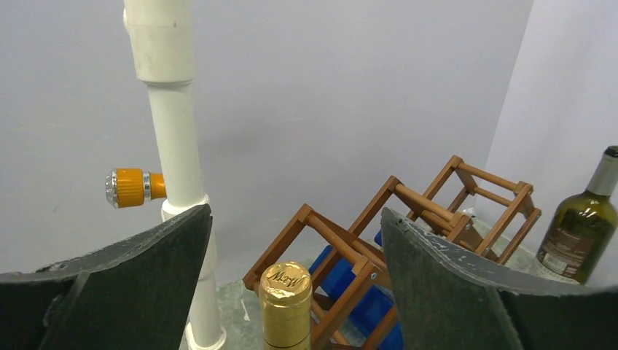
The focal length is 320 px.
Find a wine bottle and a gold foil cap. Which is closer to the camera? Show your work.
Wine bottle: at (584, 222), depth ≈ 46.7 cm
Gold foil cap: at (286, 291), depth ≈ 16.1 cm
Comparison: 16.1 < 46.7
Closer: gold foil cap
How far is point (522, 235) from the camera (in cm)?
52.2
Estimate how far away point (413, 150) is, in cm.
66.9
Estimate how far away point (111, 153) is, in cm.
42.3
